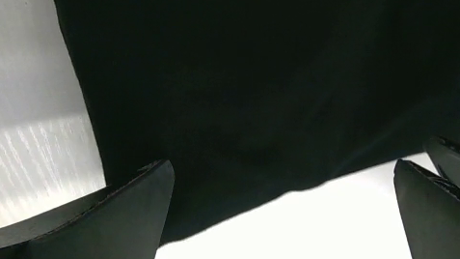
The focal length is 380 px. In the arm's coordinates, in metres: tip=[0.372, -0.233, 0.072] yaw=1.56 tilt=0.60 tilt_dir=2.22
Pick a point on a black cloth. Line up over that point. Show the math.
Black cloth: pixel (293, 32)
Going straight down, the gripper lands at: (242, 132)
Offset right in the picture ≈ 0.027 m
Offset up in the picture ≈ 0.042 m
Picture right, in the arm's axes = (cos(yaw), sin(yaw)) = (cos(1.56), sin(1.56)) = (0.011, 1.000)
Picture up, in the arm's axes = (-sin(yaw), cos(yaw)) = (-1.000, 0.011)
Move = offset right · picture right + offset up · picture up = 0.027 · (0.011, 1.000) + 0.042 · (-1.000, 0.011) = (-0.042, 0.027) m
Goal = tip + move = (0.372, -0.233) + (-0.042, 0.027) = (0.330, -0.206) m
Distance to move = √((-0.042)² + 0.027²) = 0.050 m
Lined up to begin with (within 0.02 m)? 0.050 ≥ 0.02, so no
